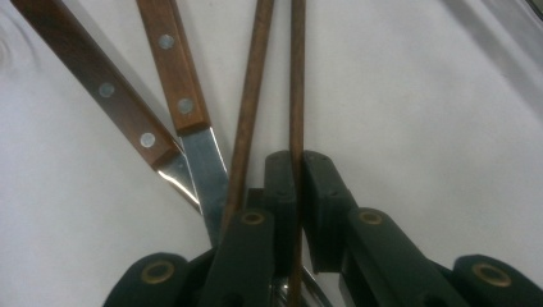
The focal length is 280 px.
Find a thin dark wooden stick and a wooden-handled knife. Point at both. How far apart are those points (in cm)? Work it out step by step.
Thin dark wooden stick: at (243, 136), depth ≈ 10.5 cm
Wooden-handled knife: at (164, 50), depth ≈ 10.9 cm
Difference in the image plane ≈ 4.7 cm
Depth difference = 10.9 − 10.5 = 0.4 cm
Distance = √(difference in the image plane² + depth difference²) = √(4.7² + 0.4²) = 4.7 cm
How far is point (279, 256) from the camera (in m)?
0.073
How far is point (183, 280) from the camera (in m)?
0.052
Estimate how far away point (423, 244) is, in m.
0.108
